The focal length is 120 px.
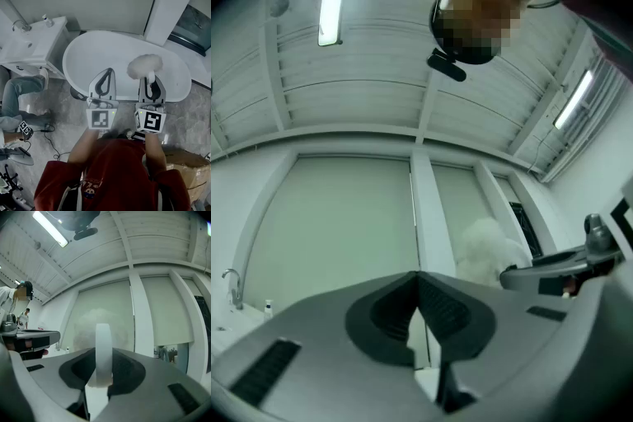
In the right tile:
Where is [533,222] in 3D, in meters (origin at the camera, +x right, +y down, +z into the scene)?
(1.790, 0.177, 1.625)

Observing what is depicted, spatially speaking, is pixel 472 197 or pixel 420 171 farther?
pixel 472 197

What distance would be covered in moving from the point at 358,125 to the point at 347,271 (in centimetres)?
159.9

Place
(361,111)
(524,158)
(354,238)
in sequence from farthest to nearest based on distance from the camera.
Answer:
1. (524,158)
2. (361,111)
3. (354,238)

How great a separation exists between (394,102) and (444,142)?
3.071 ft

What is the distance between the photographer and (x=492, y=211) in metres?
1.484

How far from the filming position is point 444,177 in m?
1.612

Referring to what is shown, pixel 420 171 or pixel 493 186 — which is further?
pixel 493 186

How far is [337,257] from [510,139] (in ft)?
9.827

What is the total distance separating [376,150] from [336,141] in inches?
22.10

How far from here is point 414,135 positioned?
1507 mm

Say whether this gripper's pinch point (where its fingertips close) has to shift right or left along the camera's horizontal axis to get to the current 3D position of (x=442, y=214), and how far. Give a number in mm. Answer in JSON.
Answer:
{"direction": "right", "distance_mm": 175}

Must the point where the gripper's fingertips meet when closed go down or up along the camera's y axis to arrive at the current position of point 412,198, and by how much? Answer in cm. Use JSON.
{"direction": "up", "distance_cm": 18.0}

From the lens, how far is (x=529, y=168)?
2.167 m

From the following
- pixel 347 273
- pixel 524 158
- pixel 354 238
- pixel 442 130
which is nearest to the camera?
pixel 347 273

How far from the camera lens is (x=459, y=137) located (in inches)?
63.67

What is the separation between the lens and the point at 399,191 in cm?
130.0

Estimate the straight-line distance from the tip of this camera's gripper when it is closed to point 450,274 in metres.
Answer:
0.796

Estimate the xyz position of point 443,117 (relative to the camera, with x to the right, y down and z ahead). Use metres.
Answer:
(0.314, -1.330, 1.513)

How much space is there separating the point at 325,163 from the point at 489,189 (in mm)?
2161

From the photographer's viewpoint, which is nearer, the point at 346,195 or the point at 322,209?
the point at 322,209

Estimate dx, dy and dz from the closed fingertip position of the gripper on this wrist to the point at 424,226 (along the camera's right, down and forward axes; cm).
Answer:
(1.6, 6.4, 84.3)

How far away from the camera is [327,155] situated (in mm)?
1336

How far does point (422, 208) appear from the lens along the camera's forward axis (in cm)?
104.3

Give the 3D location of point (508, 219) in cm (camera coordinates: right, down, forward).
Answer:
(98.9, 9.7, 125.3)

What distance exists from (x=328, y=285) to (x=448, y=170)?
184.8 cm

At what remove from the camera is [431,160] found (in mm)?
1722
